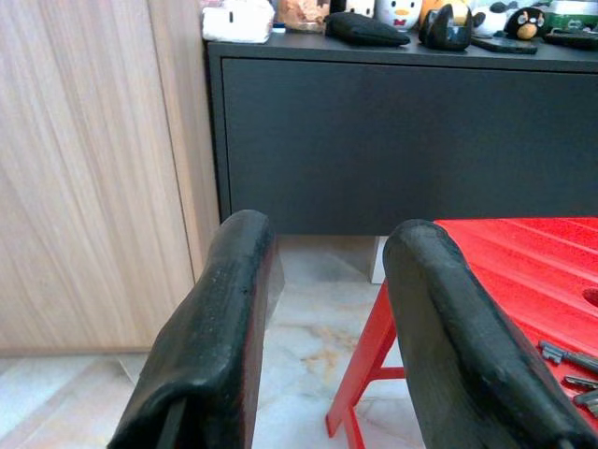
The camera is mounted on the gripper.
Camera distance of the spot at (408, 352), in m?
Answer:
around 0.087 metres
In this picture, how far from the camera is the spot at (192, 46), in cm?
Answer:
around 50.3 centimetres
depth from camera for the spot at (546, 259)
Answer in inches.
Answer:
around 14.0 inches
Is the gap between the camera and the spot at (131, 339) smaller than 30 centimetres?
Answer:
no
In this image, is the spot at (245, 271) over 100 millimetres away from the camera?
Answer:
no
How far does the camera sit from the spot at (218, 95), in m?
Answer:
around 0.588 metres
